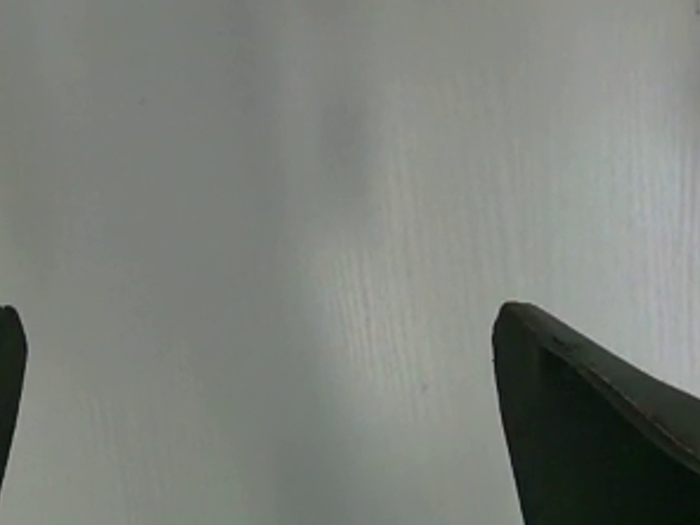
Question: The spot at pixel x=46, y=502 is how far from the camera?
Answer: about 372 mm

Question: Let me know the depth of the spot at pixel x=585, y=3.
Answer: about 354 mm

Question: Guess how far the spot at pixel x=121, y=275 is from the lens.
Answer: about 358 mm

